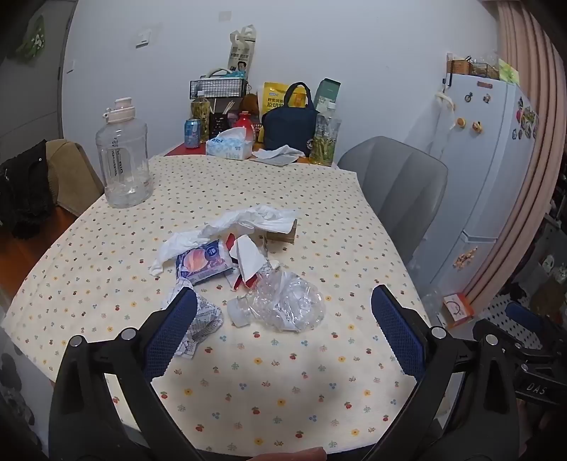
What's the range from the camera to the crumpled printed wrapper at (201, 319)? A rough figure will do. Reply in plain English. Close to 195 millimetres.
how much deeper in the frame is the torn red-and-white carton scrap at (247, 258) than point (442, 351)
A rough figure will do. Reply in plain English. Around 198 millimetres, I think.
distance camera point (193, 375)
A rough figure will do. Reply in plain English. That's 162 millimetres.
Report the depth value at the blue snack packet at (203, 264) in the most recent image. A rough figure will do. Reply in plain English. Estimated at 259 millimetres.
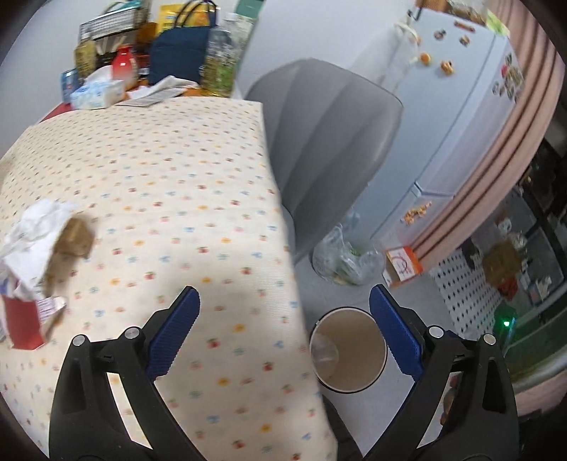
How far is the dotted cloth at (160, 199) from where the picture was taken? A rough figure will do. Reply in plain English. It's about 219 millimetres away.
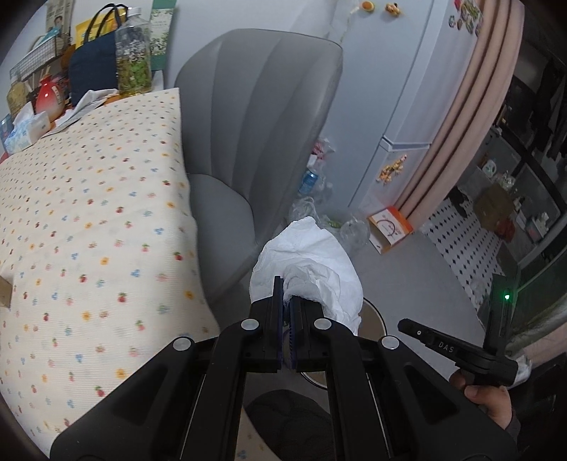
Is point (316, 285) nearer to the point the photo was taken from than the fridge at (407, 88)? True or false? true
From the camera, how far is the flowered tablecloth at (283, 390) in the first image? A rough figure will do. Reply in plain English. That's 166 millimetres.
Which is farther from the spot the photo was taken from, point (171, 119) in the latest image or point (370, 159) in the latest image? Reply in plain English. Point (370, 159) in the latest image is deeper.
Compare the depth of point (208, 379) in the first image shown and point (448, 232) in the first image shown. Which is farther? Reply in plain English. Point (448, 232) in the first image shown, by depth.
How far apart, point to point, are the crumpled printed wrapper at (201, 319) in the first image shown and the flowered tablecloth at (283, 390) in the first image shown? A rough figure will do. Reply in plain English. The distance is about 108 millimetres.
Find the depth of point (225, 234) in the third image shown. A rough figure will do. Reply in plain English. Around 520 millimetres.
